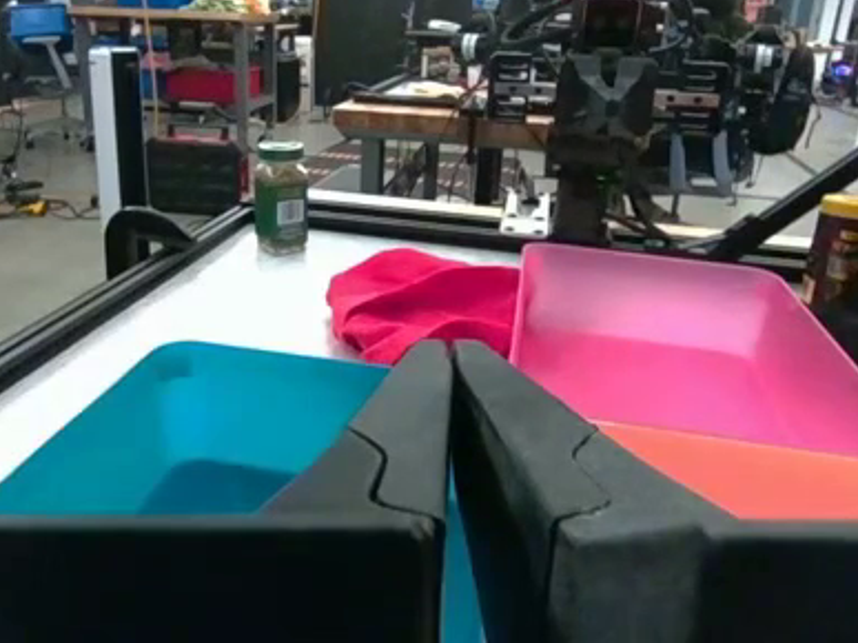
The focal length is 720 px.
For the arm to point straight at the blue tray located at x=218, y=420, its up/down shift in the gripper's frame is 0.175 m down.
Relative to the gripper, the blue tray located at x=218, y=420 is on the left.
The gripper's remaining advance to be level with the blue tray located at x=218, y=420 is 0.253 m.
